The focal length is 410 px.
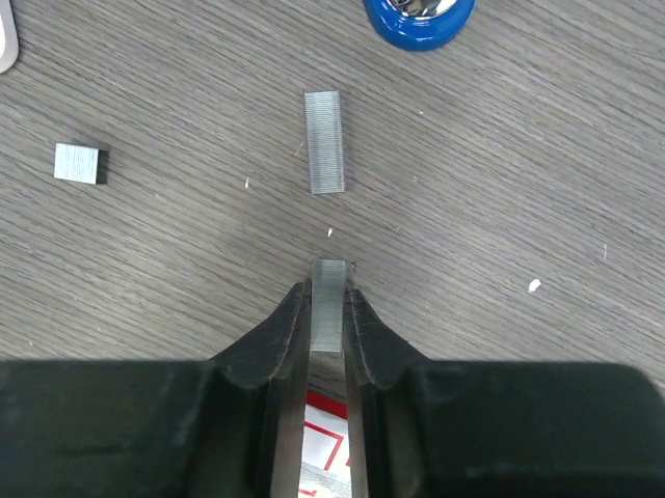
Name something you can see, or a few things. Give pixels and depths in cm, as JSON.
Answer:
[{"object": "red-and-white box", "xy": [327, 436], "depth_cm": 14.7}, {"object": "longer staple strip", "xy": [324, 142], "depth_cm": 14.5}]

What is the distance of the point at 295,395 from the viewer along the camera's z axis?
8.8cm

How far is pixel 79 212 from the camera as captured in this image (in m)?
0.146

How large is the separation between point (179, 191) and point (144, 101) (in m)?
0.033

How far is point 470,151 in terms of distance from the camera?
0.147 m

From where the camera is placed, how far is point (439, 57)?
142 mm

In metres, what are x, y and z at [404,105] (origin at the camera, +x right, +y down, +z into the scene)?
(0.025, -0.051, 0.144)

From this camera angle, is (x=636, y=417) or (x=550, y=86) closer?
(x=636, y=417)

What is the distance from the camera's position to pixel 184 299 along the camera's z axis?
15.1 centimetres

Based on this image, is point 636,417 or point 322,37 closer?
point 636,417

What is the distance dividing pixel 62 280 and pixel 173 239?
4.4cm

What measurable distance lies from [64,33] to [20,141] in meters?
0.041

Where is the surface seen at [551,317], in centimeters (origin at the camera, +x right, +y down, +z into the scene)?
(8.4, 2.7, 15.6)

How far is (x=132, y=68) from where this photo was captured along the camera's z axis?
0.140 m

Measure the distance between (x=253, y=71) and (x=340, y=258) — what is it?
7.3 cm

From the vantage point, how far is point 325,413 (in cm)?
14.6

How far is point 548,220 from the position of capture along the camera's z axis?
15.1 centimetres
